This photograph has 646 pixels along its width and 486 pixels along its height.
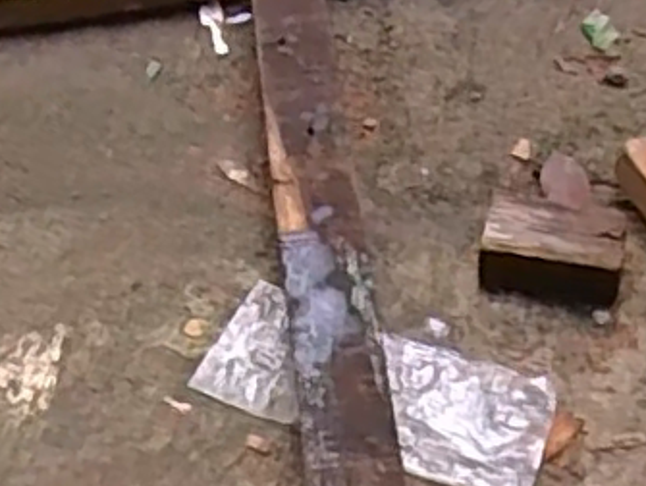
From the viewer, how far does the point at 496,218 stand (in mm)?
756

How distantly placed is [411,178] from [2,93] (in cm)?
38.1

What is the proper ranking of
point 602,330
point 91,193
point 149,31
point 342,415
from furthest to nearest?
point 149,31 > point 91,193 > point 602,330 > point 342,415

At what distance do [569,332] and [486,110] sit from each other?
222mm

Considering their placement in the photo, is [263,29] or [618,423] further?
[263,29]

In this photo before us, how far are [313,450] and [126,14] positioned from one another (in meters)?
0.507

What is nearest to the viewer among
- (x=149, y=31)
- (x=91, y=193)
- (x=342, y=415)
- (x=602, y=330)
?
(x=342, y=415)

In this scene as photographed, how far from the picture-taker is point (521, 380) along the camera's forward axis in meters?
0.709

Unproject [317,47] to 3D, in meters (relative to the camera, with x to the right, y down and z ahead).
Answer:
(-0.004, -0.155, 0.858)

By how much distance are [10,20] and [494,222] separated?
1.667ft

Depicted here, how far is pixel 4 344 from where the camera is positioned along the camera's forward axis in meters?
0.776

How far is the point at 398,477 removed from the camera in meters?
0.635

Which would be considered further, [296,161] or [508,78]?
[508,78]

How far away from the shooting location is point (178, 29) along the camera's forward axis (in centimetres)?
97.6

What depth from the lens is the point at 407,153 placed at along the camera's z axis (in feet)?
2.794

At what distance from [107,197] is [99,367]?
16.4 centimetres

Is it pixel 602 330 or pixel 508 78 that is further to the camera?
pixel 508 78

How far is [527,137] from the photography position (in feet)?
2.789

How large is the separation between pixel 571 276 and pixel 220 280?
25.3cm

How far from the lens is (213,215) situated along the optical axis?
0.837m

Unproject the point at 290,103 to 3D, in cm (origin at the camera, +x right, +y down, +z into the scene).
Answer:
(-2.5, -10.6, 82.0)

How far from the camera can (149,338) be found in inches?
30.12

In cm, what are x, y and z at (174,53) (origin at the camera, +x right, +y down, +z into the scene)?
(-13.1, -16.8, 96.1)
